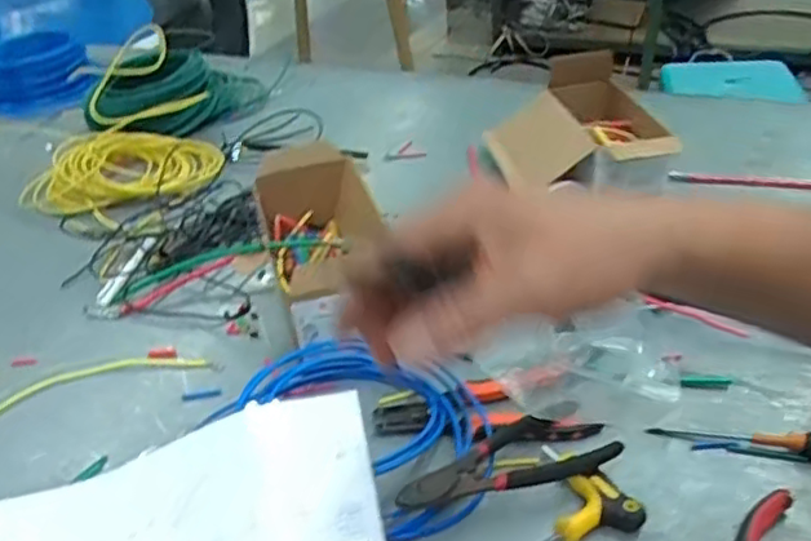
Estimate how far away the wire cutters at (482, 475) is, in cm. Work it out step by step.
Edge pixels: (396, 497), (623, 448)
True size ≈ 16.7 cm
Size in the image = √((623 − 396)² + (497 − 448)²) = 232 px
Focal length ≈ 750 px
Distance from the camera = focal length × true size / size in the image = 750 × 16.7 / 232 = 54.0 cm
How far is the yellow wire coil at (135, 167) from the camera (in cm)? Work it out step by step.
Edge pixels: (23, 190), (224, 155)
True size ≈ 26.2 cm
Size in the image = √((224 − 23)² + (190 − 155)²) = 204 px
Distance from the camera = focal length × true size / size in the image = 750 × 26.2 / 204 = 96.3 cm
